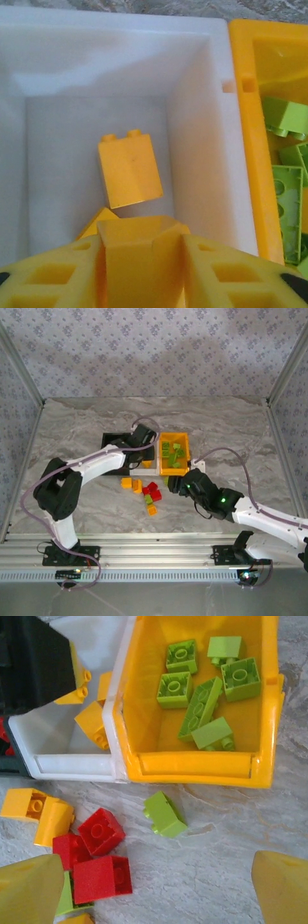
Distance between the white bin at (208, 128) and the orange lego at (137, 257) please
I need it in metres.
0.076
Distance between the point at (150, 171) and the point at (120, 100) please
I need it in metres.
0.064
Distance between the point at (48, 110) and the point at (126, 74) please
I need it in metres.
0.063
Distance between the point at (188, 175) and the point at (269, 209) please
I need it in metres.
0.053
